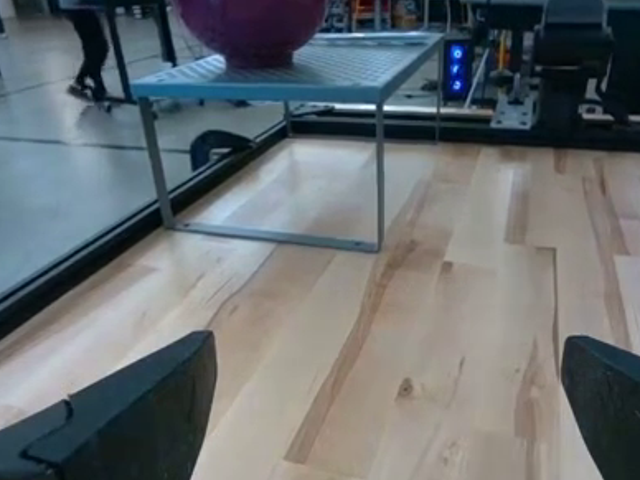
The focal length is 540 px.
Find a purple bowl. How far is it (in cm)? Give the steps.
Pixel: (256, 17)
Opposite edges: (183, 22), (322, 22)
Apparent size = 322 − 183 = 139 px
True size ≈ 14.3 cm
Distance = focal length × true size / apparent size = 540 × 14.3 / 139 = 55.6 cm
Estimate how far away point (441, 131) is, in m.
0.844
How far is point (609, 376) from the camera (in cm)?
9.1
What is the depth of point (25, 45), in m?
4.463
